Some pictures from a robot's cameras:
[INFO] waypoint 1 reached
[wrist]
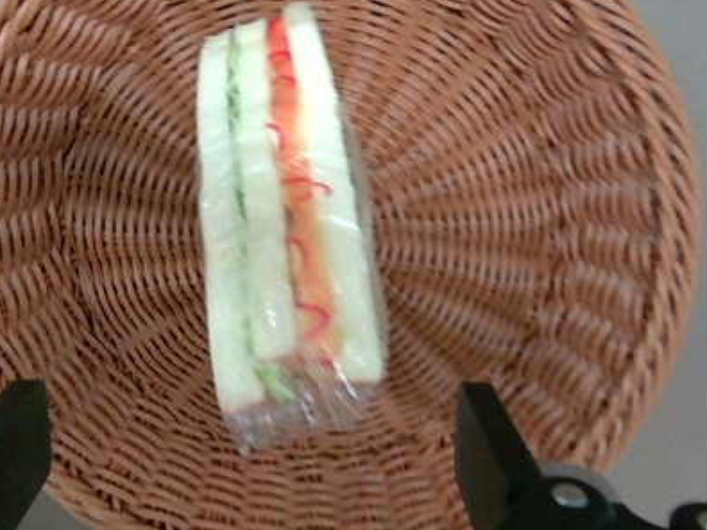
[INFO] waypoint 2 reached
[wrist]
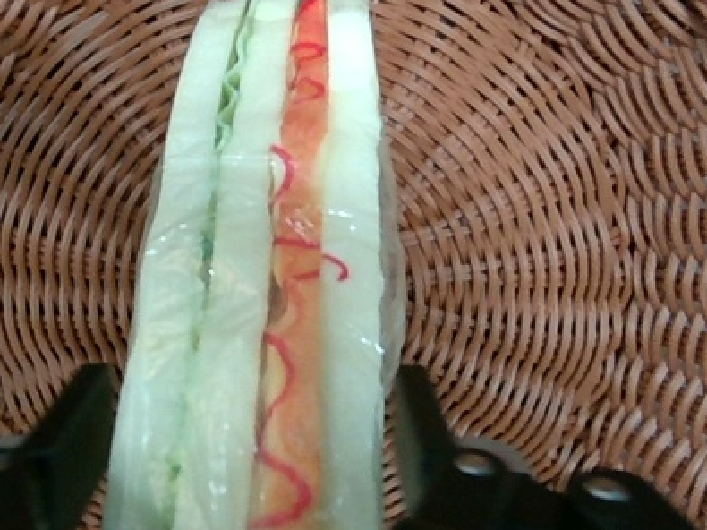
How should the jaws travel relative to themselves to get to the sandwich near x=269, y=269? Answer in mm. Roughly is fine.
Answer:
right 4; up 37; back 20
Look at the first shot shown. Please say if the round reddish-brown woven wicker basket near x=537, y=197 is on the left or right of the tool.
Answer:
right
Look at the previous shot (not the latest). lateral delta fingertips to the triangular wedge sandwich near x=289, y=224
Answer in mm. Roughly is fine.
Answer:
right 6
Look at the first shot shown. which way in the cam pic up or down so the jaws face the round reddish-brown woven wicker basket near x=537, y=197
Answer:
up
